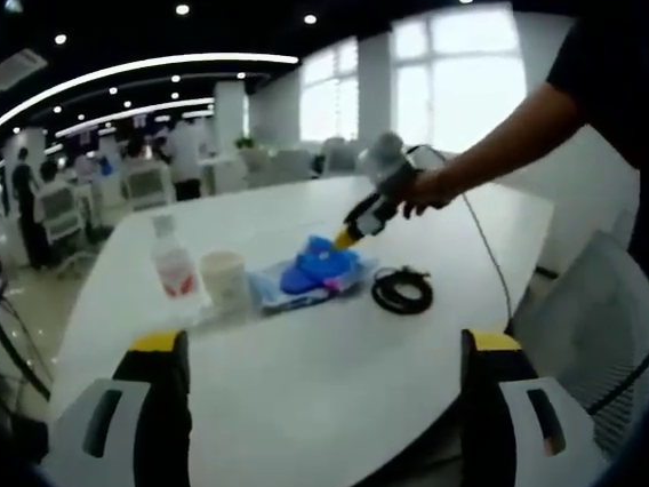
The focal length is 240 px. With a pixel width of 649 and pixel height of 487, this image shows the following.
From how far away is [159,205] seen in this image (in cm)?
208.1

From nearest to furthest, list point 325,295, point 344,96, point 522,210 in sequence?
point 325,295 → point 522,210 → point 344,96

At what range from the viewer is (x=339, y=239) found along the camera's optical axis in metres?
0.423

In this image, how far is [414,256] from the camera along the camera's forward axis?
533 mm

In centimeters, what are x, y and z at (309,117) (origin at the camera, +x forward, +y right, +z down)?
(426.7, -29.8, -244.8)

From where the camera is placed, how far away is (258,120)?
19.527 ft

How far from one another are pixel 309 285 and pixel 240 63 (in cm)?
601.0

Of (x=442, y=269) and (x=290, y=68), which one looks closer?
(x=442, y=269)

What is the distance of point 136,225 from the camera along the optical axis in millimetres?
720

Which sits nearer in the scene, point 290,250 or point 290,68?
point 290,250

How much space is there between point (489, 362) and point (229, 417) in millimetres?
253

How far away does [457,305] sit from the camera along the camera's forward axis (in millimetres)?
366

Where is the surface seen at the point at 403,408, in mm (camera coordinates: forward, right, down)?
(212, 87, 183)

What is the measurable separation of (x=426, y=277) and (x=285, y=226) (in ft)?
1.403

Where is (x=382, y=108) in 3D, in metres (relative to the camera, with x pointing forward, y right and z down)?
(2.857, 0.789, -1.821)

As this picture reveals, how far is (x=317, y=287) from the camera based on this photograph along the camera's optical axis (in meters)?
0.421

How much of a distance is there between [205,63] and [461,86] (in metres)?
5.146

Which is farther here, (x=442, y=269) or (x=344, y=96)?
(x=344, y=96)

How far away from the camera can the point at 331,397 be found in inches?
9.20

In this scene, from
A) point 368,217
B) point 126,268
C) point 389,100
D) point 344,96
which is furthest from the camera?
point 344,96

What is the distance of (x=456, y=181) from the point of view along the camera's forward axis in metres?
0.290

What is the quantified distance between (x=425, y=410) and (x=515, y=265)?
1.514 ft

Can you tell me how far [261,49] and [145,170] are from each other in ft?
12.168
